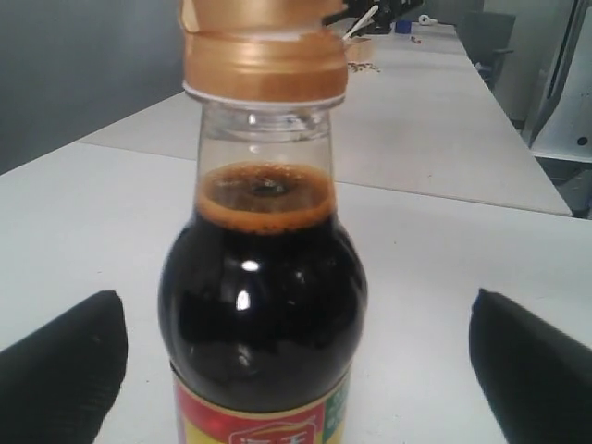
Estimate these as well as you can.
Prompt: Is the spot at column 128, row 429 or the spot at column 460, row 301 the nearer one?
Response: It looks like the spot at column 128, row 429 is nearer.

Prompt: Camera-to-spot at column 260, row 181 range? Use cm.
Response: Depth: 11.5 centimeters.

Prompt: Need the farther of the spot at column 81, row 46 and the spot at column 413, row 48 from the camera.
Response: Probably the spot at column 413, row 48.

Prompt: Roughly how far is the spot at column 81, row 46 from the spot at column 413, row 48 in the actual scene? Use cm.
Response: 108.3 centimeters

